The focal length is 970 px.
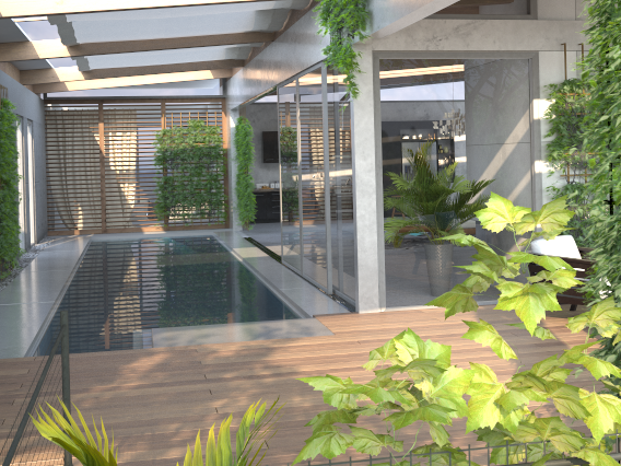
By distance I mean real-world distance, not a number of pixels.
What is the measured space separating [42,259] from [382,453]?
12463 millimetres

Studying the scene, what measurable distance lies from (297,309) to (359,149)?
6.74 feet

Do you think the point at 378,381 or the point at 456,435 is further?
the point at 456,435

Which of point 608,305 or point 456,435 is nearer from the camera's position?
point 608,305

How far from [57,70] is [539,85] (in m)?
11.2

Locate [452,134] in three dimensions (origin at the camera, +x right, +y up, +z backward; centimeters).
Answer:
(147, 102, -995)

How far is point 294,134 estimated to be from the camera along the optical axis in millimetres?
13397

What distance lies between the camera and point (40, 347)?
30.1ft

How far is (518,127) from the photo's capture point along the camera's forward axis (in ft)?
33.1

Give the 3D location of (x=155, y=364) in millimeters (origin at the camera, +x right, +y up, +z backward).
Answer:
(-1199, -1019, -7760)

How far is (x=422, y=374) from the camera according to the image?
2098 millimetres

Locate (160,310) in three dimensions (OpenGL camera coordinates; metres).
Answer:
(-1.68, -0.86, -11.16)

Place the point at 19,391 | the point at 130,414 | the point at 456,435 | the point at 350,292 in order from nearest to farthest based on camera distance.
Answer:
1. the point at 456,435
2. the point at 130,414
3. the point at 19,391
4. the point at 350,292

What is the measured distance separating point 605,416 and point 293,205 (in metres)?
11.5

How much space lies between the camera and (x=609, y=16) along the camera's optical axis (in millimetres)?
4561

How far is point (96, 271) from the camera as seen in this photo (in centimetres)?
1528

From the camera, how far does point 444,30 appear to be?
386 inches

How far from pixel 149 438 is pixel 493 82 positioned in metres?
5.80

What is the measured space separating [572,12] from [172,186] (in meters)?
14.0

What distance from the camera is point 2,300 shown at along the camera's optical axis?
11867mm

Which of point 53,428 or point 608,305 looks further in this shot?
point 608,305

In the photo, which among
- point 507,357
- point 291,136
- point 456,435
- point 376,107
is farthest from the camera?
point 291,136

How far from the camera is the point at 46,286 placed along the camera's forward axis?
13096 millimetres
